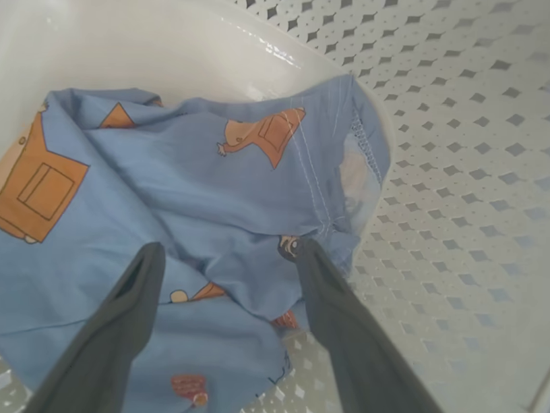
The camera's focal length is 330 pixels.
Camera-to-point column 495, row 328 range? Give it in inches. 5.6 inches
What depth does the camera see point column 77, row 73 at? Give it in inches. 6.4 inches
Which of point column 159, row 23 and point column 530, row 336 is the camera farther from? point column 159, row 23
